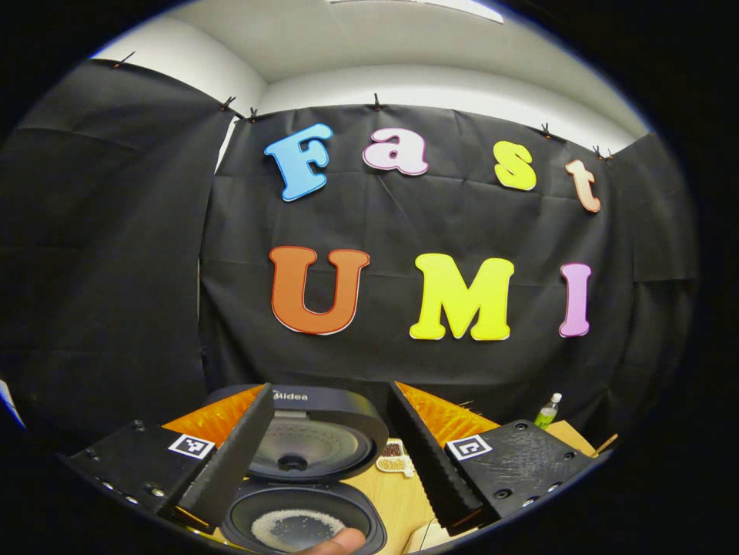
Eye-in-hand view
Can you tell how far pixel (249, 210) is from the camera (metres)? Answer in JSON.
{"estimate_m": 0.727}
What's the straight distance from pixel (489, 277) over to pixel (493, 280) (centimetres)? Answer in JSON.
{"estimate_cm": 1.7}
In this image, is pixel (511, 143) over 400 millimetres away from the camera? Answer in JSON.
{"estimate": true}
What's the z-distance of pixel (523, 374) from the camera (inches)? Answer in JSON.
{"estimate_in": 24.6}
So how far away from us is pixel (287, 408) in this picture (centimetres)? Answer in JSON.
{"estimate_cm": 15.9}
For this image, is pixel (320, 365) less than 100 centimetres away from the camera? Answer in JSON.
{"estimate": true}
